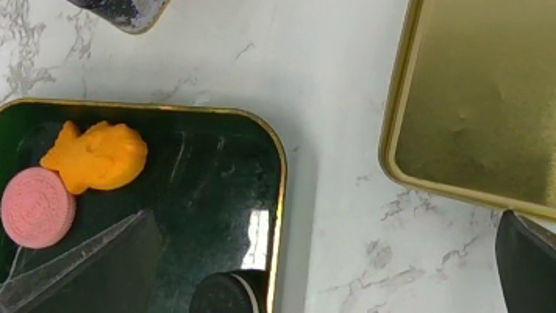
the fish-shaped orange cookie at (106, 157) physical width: 1.3 inches
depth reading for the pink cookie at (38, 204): 13.2 inches
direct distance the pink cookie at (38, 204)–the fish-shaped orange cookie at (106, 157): 2.2 inches
